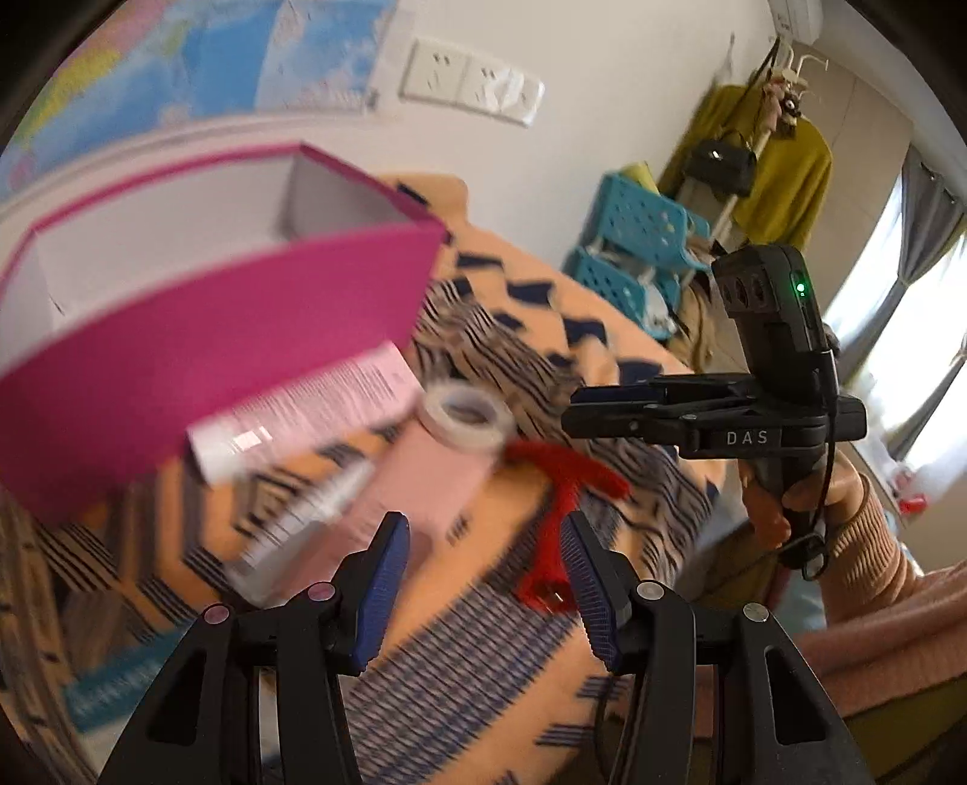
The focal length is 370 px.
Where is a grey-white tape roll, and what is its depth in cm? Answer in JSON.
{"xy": [445, 412], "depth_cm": 21.9}
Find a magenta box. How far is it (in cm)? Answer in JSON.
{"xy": [189, 287], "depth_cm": 10.5}
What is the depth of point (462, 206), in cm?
47.7
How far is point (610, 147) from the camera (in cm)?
62.1
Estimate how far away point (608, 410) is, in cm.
18.3
